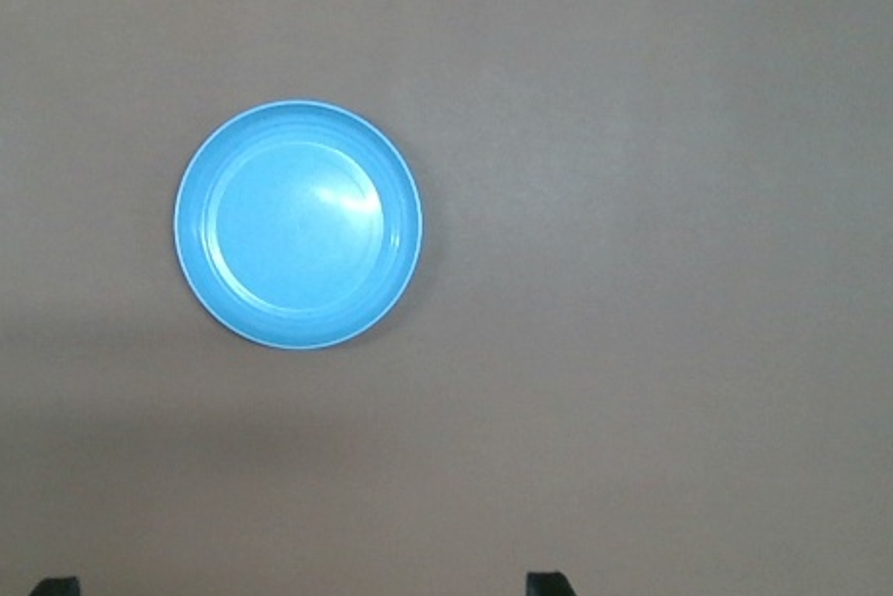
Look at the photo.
Input: Ignore everything else; how wide is the blue plate seen at (298, 209) in meters? Round it.
Output: 0.20 meters.
Input: Guess how far the blue plate seen at (298, 209) is from the lens. I need it in meters. Round it.
Output: 0.62 meters.
